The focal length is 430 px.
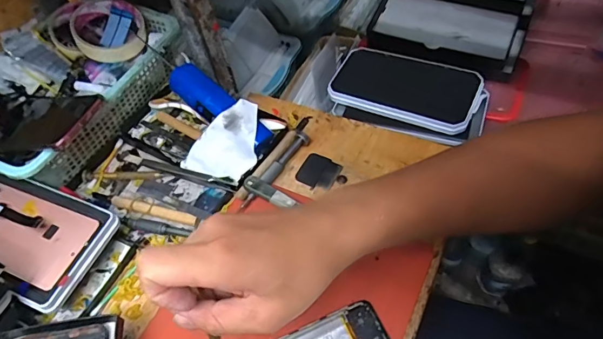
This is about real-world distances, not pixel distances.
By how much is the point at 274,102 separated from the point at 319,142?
0.292 ft

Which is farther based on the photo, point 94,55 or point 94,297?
point 94,55

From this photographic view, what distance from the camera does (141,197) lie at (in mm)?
464

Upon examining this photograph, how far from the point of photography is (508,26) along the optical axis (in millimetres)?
544

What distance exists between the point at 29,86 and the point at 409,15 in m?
0.489

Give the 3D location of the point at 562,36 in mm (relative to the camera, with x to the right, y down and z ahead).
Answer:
(330, -168, 547)

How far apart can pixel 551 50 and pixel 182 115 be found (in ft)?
1.529

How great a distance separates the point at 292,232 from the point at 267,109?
0.928 feet

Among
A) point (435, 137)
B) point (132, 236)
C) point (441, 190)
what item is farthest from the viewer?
point (435, 137)

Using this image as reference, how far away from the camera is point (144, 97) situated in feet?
1.731

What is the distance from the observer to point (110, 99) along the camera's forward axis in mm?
483

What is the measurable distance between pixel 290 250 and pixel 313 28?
0.568 metres

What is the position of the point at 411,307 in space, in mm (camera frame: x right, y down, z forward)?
(94, 118, 369)

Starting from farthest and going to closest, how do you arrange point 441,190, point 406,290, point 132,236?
1. point 132,236
2. point 406,290
3. point 441,190

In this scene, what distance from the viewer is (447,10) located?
574 mm

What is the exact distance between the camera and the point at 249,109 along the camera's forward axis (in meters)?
0.456

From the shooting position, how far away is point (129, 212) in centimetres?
45.2

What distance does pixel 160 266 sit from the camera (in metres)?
0.252

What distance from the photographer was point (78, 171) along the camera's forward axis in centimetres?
47.6

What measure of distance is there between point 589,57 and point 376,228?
0.419 metres

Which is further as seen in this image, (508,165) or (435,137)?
(435,137)

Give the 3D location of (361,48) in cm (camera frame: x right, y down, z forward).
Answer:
(7.9, -16.1, 57.5)

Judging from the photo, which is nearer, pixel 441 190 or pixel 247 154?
pixel 441 190
